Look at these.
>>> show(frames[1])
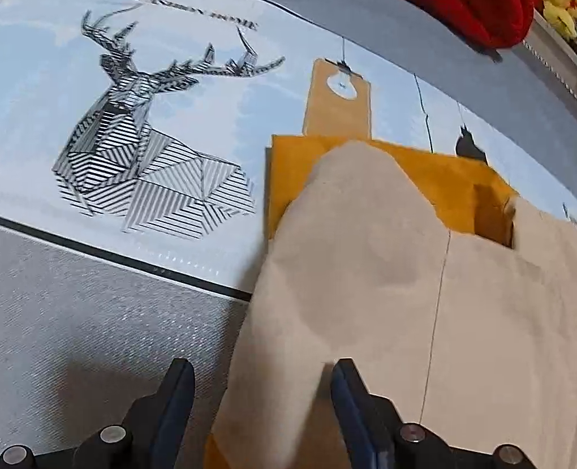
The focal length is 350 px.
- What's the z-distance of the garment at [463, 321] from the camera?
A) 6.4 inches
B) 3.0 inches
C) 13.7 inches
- A
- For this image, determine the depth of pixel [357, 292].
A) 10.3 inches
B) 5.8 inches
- B
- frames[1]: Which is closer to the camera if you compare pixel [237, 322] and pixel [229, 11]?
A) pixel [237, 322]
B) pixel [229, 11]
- A
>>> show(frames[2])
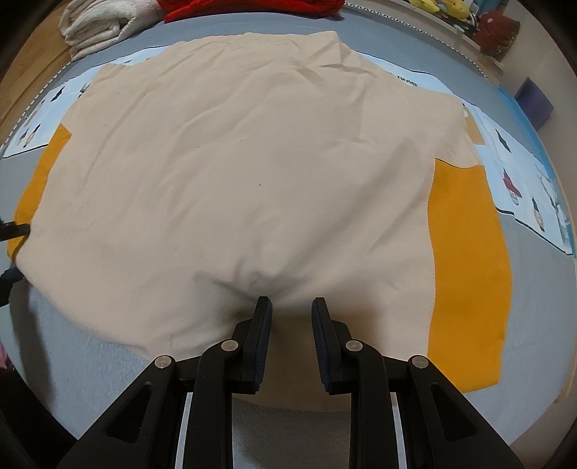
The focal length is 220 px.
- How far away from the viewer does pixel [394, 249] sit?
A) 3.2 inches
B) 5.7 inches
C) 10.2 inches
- B
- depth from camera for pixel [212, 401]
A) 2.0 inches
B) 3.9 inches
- A
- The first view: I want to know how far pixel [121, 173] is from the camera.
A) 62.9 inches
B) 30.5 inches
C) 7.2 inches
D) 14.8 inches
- C
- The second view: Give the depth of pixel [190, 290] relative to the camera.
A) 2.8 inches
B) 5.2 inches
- B
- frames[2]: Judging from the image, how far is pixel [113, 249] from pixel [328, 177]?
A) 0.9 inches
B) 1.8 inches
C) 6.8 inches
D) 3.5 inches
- C
